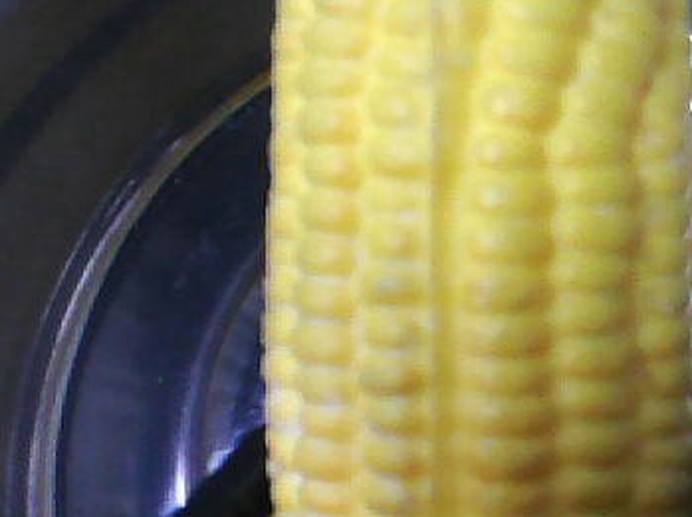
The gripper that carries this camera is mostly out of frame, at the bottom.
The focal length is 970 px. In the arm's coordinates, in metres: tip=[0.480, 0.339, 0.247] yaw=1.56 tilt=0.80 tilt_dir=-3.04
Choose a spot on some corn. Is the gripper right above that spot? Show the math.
Corn: pixel (486, 268)
Spot straight below the gripper: (494, 494)
Gap right in the image: about 0.004 m
Gap up in the image: about 0.011 m
Image right, in the arm's axes = (cos(yaw), sin(yaw)) = (cos(1.56), sin(1.56)) = (0.011, 1.000)
Image up, in the arm's axes = (-sin(yaw), cos(yaw)) = (-1.000, 0.011)
Move = gap right * image right + gap up * image up = 0.004 * (0.011, 1.000) + 0.011 * (-1.000, 0.011) = (-0.011, 0.004) m
New position = tip + move = (0.480, 0.339) + (-0.011, 0.004) = (0.469, 0.343) m
Length of the move = sqrt((-0.011)^2 + 0.004^2) = 0.012 m
Lined up (within 0.02 m)? 0.012 < 0.02, so yes
